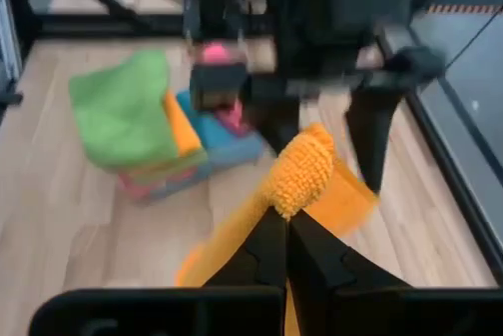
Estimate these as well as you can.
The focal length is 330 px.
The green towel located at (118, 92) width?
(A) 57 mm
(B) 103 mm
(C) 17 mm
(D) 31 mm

B

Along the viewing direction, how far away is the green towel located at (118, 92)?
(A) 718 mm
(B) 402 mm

B

